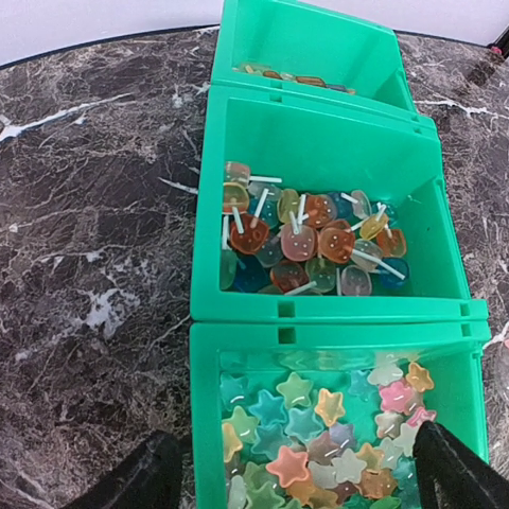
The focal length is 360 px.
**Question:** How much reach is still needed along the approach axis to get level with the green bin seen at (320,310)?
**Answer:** Around 5.5 cm forward.

